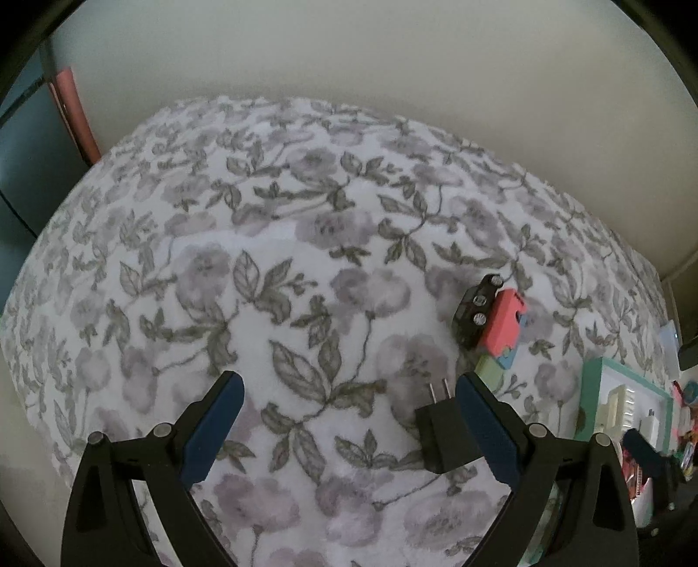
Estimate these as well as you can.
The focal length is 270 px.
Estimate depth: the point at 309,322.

8.5 in from the camera.

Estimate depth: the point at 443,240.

10.2 in from the camera.

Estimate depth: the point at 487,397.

3.4 in from the camera.

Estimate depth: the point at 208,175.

11.5 in from the camera.

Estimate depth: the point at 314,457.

6.7 in from the camera.

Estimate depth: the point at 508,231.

10.8 in from the camera.

